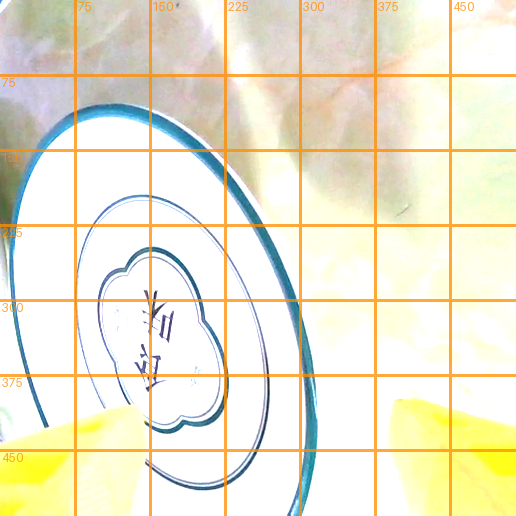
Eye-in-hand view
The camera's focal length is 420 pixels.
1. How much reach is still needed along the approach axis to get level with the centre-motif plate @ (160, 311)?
72 millimeters
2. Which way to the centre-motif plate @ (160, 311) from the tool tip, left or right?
Left
